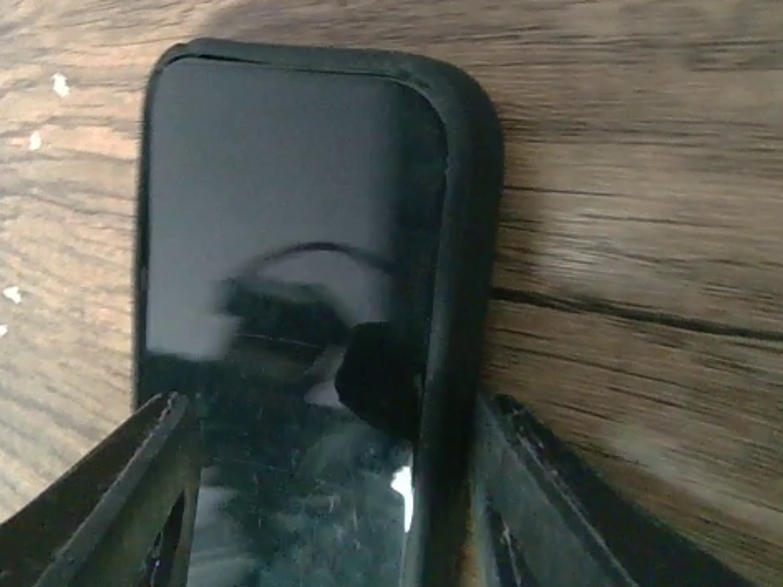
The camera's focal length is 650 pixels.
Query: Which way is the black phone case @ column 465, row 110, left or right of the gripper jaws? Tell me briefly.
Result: Right for the black phone case @ column 465, row 110.
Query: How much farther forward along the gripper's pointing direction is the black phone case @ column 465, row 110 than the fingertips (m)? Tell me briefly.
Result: 0.011 m.
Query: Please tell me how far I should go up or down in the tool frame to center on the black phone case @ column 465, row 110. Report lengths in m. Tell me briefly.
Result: 0.046 m up in the tool frame.
